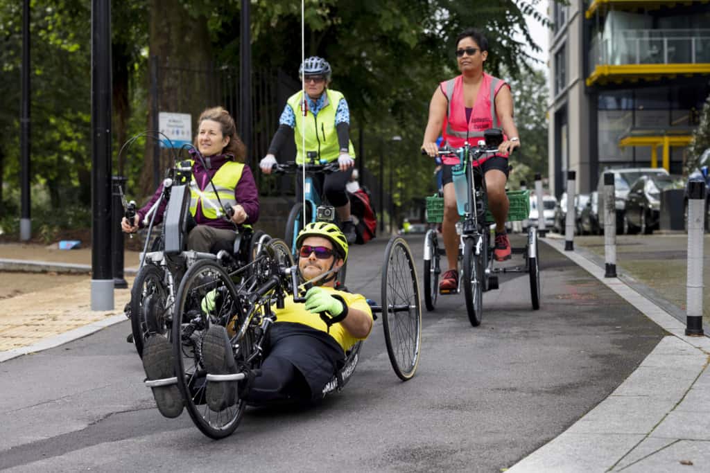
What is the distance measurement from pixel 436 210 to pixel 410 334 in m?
2.85

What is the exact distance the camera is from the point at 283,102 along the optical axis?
1947 centimetres

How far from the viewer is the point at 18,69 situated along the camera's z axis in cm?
3194

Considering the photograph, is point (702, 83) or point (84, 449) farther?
point (702, 83)

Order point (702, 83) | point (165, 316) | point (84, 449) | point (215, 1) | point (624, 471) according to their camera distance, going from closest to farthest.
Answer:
point (624, 471) < point (84, 449) < point (165, 316) < point (215, 1) < point (702, 83)

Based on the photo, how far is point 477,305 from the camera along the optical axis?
779cm

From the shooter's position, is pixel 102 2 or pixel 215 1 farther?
pixel 215 1

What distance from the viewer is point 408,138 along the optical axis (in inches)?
1634

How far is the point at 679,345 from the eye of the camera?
6473 mm

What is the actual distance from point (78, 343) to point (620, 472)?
4787mm

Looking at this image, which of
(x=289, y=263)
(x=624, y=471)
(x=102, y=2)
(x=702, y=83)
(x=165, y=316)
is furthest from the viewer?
(x=702, y=83)

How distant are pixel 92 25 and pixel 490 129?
384 centimetres

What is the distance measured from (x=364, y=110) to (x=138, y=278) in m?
17.4

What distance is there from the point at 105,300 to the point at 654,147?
114ft

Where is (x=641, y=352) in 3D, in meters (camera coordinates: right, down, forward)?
(1.62, 0.65, 6.43)

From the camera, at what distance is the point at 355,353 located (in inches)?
218

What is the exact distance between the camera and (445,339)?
7.24m

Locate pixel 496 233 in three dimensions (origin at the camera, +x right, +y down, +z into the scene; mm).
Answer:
(1068, -21, 8578)

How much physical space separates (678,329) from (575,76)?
130 feet

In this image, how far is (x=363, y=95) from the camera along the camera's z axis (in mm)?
22672

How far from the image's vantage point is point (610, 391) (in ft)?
17.6

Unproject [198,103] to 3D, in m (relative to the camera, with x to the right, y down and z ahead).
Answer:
(-2.46, -2.10, 17.92)

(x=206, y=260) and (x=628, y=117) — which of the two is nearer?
(x=206, y=260)
